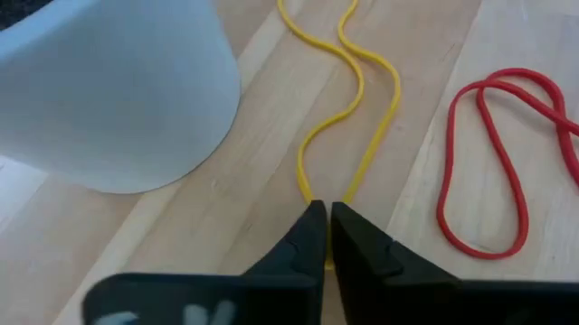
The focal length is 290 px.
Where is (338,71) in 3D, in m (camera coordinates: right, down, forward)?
(0.021, -0.041, 0.129)

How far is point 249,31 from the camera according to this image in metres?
0.142

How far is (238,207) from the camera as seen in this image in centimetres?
11.4

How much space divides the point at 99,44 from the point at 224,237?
7.3 centimetres

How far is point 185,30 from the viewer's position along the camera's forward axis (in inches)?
3.38

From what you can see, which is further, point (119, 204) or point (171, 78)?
point (119, 204)

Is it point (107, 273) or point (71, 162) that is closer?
point (71, 162)

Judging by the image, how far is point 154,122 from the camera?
91mm

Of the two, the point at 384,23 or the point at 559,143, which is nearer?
the point at 559,143

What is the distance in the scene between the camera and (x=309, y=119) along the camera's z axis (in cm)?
12.3

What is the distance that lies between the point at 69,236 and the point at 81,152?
0.176 feet

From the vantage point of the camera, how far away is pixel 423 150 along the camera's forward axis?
11.3cm

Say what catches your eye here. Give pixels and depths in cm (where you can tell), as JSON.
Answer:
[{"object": "yellow rubber band", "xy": [360, 85]}, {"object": "white plant pot", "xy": [118, 90], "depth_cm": 7.5}, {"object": "red band", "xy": [489, 162]}]

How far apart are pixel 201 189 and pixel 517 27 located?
0.491ft

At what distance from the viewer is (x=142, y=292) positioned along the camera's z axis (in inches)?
1.39

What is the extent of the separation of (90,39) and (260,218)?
0.247ft

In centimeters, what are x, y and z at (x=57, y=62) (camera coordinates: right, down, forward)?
(-5.0, -2.2, 6.2)

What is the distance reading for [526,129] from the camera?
11.0cm
